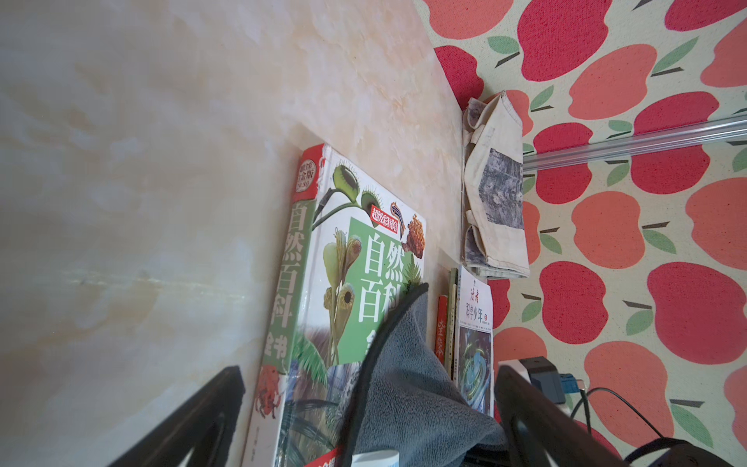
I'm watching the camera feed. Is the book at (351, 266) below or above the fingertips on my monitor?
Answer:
above
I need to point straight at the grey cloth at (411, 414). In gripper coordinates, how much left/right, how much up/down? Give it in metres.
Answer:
right 0.035 m, down 0.139 m
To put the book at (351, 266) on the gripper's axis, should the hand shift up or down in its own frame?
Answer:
down
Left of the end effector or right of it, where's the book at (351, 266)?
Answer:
left
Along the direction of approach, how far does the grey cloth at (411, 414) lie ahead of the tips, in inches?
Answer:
2.6 in
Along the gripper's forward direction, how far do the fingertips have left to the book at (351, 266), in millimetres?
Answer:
103 mm
